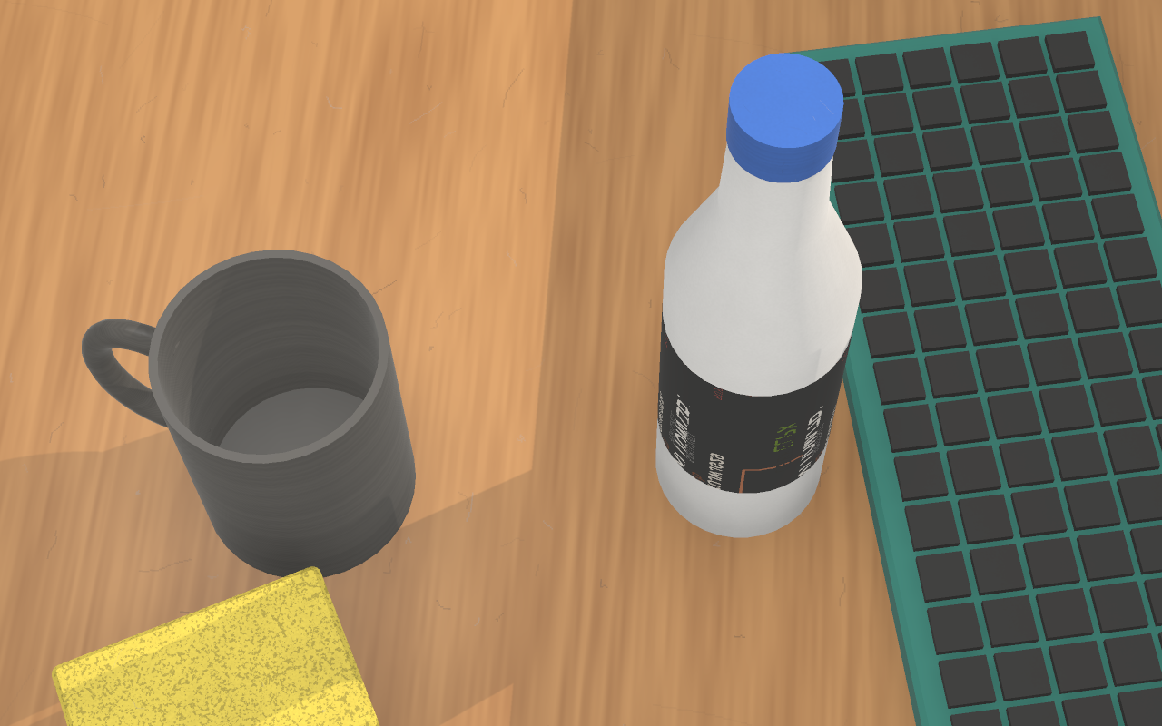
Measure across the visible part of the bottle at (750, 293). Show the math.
Physical size ~ 5.8 cm
Edges: (664, 289), (858, 300)
Size in the image = sqrt((858 - 664)**2 + (300 - 289)**2) = 194 px
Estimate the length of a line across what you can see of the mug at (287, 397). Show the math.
Physical size ~ 8.2 cm
Edges: (189, 474), (384, 322)
Size in the image = sqrt((384 - 189)**2 + (474 - 322)**2) = 247 px
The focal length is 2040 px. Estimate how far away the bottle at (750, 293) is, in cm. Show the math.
Distance = focal length * physical size / size in the image = 2040 * 5.8 / 194 = 61.0 cm
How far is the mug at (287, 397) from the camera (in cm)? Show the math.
Distance = focal length * physical size / size in the image = 2040 * 8.2 / 247 = 67.7 cm
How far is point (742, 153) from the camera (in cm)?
54.1
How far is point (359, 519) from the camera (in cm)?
69.5
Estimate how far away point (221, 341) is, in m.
0.70
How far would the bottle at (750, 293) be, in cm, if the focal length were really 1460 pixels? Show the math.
Distance = focal length * physical size / size in the image = 1460 * 5.8 / 194 = 43.6 cm
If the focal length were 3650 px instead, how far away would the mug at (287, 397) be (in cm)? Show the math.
Distance = focal length * physical size / size in the image = 3650 * 8.2 / 247 = 121.2 cm
